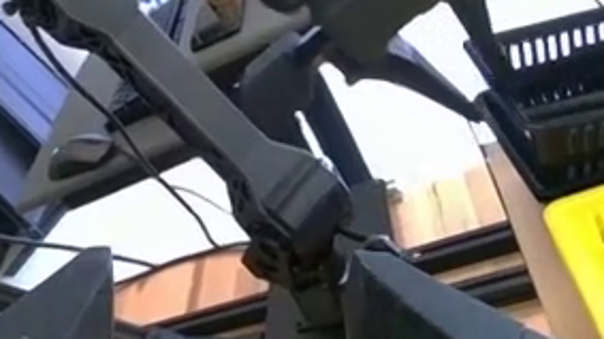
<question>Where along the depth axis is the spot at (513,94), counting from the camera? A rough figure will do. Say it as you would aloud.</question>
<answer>Four hundred fifty-six millimetres</answer>
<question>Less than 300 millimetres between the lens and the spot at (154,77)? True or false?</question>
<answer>False</answer>
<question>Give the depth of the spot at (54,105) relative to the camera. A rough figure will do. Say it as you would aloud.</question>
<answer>Three thousand three hundred twenty-eight millimetres</answer>
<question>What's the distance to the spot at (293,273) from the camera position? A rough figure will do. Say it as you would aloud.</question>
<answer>Five hundred seventy-eight millimetres</answer>
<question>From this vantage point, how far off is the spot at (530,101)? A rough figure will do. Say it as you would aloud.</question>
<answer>Four hundred fifty-five millimetres</answer>
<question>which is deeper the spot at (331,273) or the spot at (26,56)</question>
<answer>The spot at (26,56)</answer>
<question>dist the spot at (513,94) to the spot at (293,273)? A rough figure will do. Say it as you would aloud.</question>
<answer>Two hundred twenty-five millimetres</answer>
